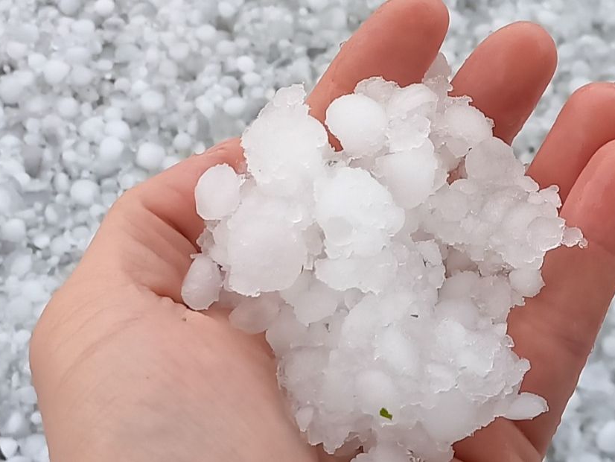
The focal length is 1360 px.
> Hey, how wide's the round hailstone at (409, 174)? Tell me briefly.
roughly 0.011 m
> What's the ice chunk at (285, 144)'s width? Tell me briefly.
Around 0.016 m, I'd say.
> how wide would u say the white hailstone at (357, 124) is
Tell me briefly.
About 0.010 m, judging by the image.
